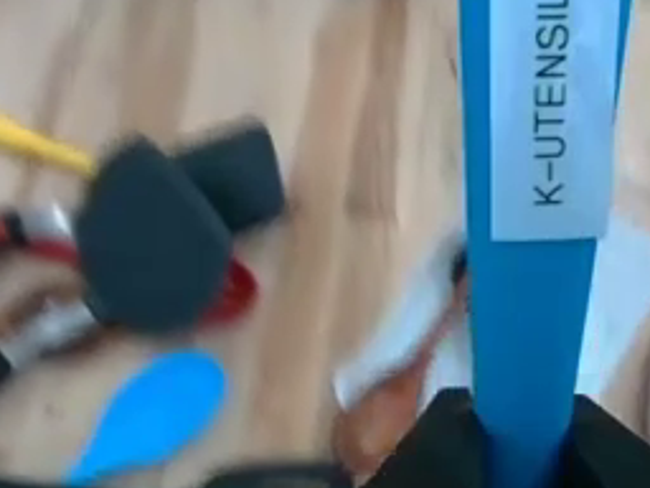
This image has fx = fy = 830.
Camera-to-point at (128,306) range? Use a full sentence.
From the lens, the point at (128,306) is about 54.3 cm away.

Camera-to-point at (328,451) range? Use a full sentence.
From the lens, the point at (328,451) is about 53.0 cm away.

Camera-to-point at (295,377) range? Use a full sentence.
From the lens, the point at (295,377) is about 55.3 cm away.

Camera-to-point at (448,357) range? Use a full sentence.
From the lens, the point at (448,357) is about 51.5 cm away.

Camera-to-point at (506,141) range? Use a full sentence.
From the lens, the point at (506,141) is about 7.8 cm away.

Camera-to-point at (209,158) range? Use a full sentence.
From the lens, the point at (209,158) is about 58.0 cm away.

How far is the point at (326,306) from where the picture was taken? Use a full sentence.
In camera coordinates, the point at (326,306) has a depth of 57.8 cm.

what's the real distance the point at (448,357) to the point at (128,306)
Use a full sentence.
The vector from the point at (448,357) to the point at (128,306) has a length of 20.5 cm.

